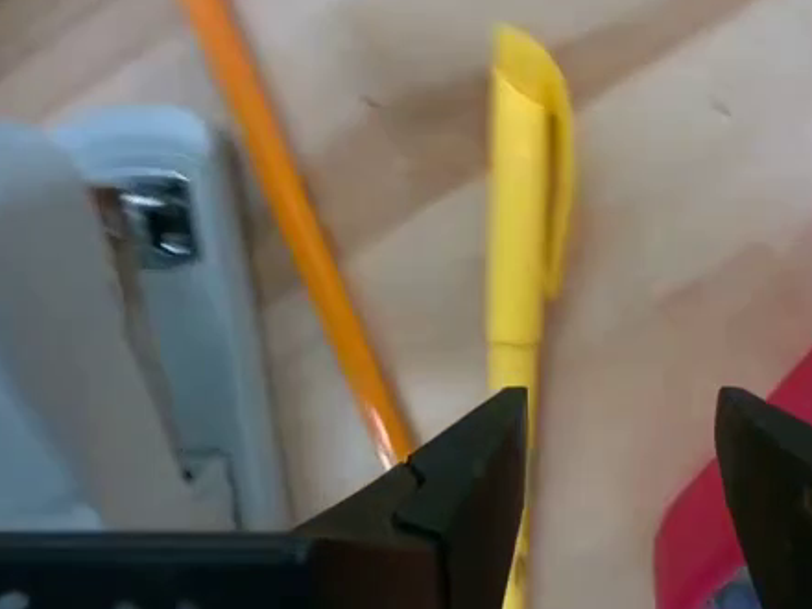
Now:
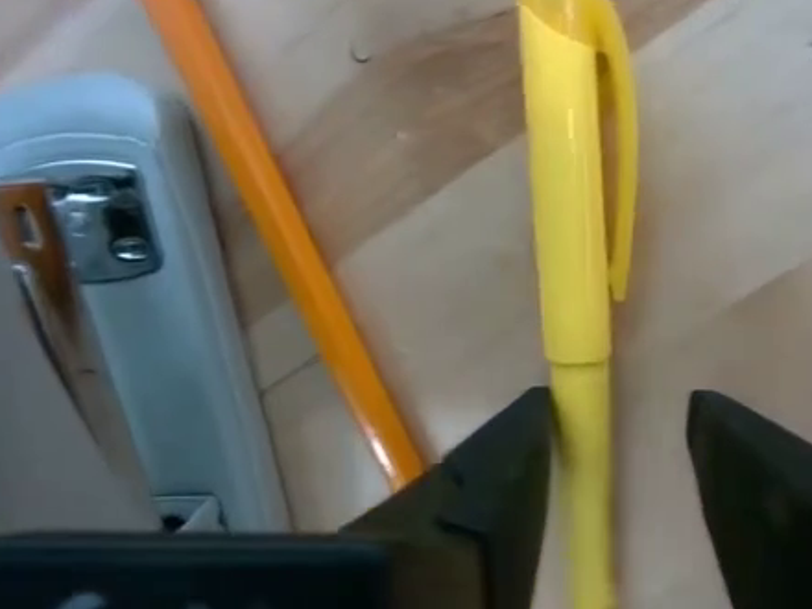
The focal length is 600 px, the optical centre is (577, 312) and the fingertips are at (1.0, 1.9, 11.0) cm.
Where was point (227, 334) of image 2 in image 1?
[245, 316]
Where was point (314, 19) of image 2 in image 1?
[339, 72]
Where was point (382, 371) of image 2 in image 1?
[376, 352]
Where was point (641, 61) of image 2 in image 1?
[586, 116]
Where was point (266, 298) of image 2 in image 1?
[277, 285]
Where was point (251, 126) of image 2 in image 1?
[282, 149]
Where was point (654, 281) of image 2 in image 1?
[586, 285]
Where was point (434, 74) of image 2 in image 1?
[432, 118]
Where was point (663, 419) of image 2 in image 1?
[585, 395]
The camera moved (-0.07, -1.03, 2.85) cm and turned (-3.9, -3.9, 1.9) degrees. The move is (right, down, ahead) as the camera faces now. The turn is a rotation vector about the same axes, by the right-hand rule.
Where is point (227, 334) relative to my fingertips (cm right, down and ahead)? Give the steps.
In image 1: (245, 316)
Lens distortion: small
Without the rotation = (245, 316) rotated by (3.9, 3.9, -1.9) degrees = (296, 286)
Disparity in x = 296 − 227 = 69 px
Pixels from centre = 296 − 577 = -281 px
Depth = (focal length × move right − pixels from centre × move ahead) / disparity = (600 × (-0.07) − (-281) × 2.85) / 69 = (-42 − (-800.85)) / 69 = 758.85 / 69 = 11.0 cm
Right of the camera = (x − centre x) × depth / focal length = (227 − 577) × 11.0 / 600 = -6.4 cm
Down from the camera = (y − centre y) × depth / focal length = (334 − 312) × 11.0 / 600 = 0.4 cm
From the fingertips = (right, down, depth) − fingertips = (-6.4, 0.4, 11.0) − (1.0, 1.9, 11.0) = (-7.4, -1.5, 0.0) cm
Between the fingers? no
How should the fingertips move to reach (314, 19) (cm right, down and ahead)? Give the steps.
In image 1: (339, 72)
Lens distortion: small
Without the rotation = (339, 72) rotated by (3.9, 3.9, -1.9) degrees = (370, 37)
Disparity in x = 370 − 314 = 56 px
Pixels from centre = 370 − 577 = -207 px
Depth = (focal length × move right − pixels from centre × move ahead) / disparity = (600 × (-0.07) − (-207) × 2.85) / 56 = (-42 − (-589.95)) / 56 = 547.95 / 56 = 9.8 cm
Right of the camera = (x − centre x) × depth / focal length = (314 − 577) × 9.8 / 600 = -4.3 cm
Down from the camera = (y − centre y) × depth / focal length = (19 − 312) × 9.8 / 600 = -4.8 cm
From the fingertips = (right, down, depth) − fingertips = (-4.3, -4.8, 9.8) − (1.0, 1.9, 11.0) = (-5.3, -6.7, -1.2) cm
Between the fingers? no
